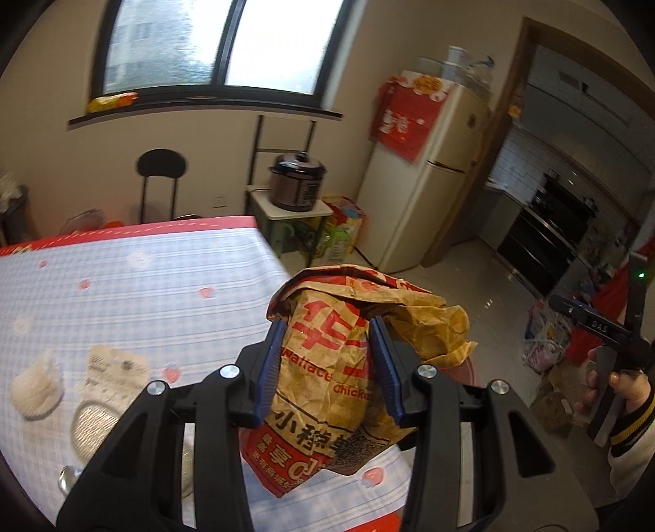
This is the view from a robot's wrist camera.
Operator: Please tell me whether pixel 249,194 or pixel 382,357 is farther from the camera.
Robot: Pixel 249,194
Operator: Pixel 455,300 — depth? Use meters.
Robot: Around 1.79 m
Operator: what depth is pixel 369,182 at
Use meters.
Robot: Around 1.69 m
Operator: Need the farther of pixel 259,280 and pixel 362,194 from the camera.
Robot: Pixel 362,194
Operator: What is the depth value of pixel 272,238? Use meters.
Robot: Around 1.48 m
